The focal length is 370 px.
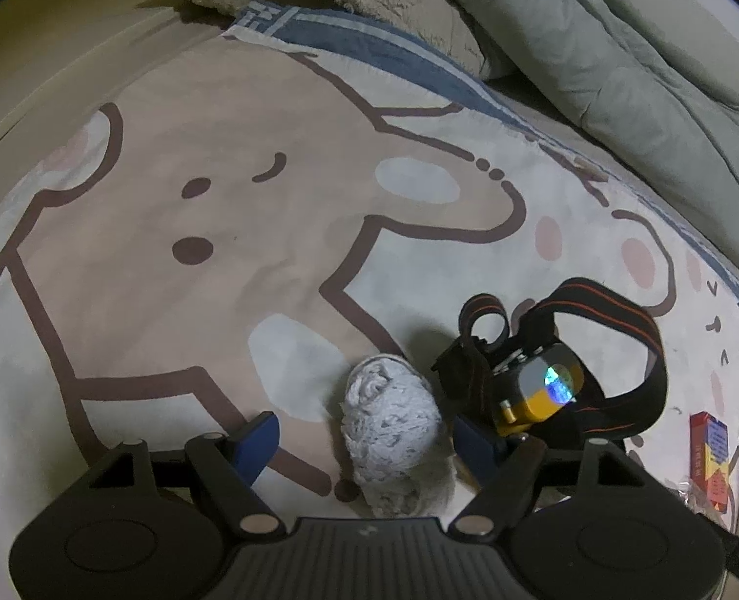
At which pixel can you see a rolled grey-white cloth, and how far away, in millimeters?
(387,417), 146 millimeters

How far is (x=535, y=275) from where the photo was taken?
0.802 ft

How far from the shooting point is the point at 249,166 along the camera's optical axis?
0.758 feet

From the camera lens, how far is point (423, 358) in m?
0.199

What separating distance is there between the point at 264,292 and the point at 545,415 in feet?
0.495

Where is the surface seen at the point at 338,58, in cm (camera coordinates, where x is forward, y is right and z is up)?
(30.6, -3.0, 24.4)

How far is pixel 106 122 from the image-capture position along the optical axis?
191 millimetres

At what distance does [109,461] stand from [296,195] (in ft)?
0.638

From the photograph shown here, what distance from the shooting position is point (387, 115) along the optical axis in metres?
0.287

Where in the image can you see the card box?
(709,456)

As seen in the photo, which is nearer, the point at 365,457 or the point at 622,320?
the point at 622,320

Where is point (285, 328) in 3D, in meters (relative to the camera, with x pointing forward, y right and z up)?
(0.185, -0.044, -0.015)

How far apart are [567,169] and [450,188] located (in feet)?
0.447

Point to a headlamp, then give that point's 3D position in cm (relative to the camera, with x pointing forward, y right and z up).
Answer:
(539, 388), at (13.5, 7.0, -3.5)

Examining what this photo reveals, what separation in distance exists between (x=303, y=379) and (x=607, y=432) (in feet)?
0.478

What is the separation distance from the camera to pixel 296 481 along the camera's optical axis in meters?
0.148

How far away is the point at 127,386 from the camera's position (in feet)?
0.463

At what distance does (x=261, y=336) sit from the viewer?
0.585 ft

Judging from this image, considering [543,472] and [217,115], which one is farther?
[217,115]

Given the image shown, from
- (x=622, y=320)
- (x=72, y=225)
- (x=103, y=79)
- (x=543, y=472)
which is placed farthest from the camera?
(x=103, y=79)
